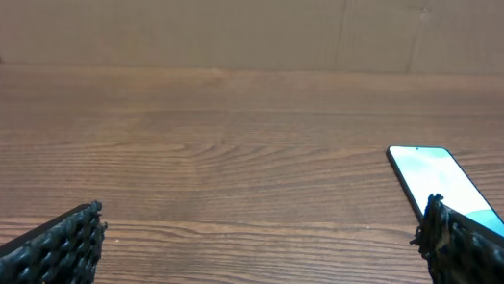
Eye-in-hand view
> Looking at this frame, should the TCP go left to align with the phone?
No
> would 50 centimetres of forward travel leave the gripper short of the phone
No
